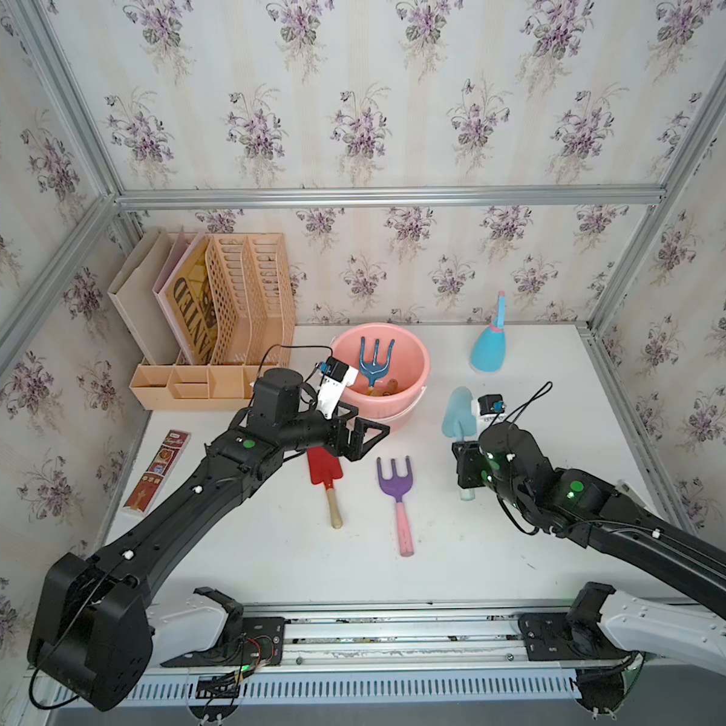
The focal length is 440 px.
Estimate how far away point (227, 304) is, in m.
1.14
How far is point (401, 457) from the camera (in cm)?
97.2
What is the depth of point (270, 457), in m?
0.59
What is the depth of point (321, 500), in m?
0.92
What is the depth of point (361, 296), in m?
1.21
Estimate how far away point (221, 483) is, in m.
0.53
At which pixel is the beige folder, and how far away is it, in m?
(132, 292), 0.869 m
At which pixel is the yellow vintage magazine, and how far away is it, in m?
(190, 300), 0.969 m
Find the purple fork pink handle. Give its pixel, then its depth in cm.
(395, 486), 91.5 cm
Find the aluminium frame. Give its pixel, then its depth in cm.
(633, 403), 112.8 cm
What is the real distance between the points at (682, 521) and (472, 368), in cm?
55.1
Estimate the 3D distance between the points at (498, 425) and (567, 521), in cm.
14.6
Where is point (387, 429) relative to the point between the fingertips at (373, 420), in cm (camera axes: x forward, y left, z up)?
-4.5, -2.3, -0.9
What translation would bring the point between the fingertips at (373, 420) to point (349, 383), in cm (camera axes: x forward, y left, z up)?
-6.6, 3.9, 6.7
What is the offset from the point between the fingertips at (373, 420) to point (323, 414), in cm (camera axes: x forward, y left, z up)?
-7.2, 7.8, 1.8
